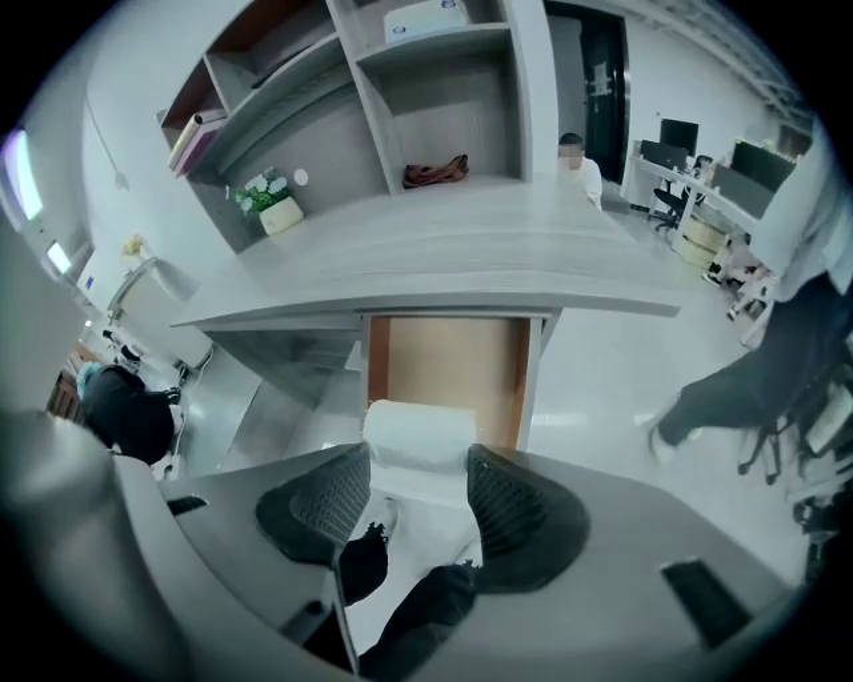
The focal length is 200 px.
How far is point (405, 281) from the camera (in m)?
0.142
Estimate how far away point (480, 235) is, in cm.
16.0
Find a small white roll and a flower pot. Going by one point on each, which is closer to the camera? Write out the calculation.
Small white roll: pixel (404, 434), depth: about 8.1 cm
Flower pot: pixel (285, 213), depth: about 42.5 cm
Compare the depths: 8.1 < 42.5
Closer: small white roll
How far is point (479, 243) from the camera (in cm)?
15.2
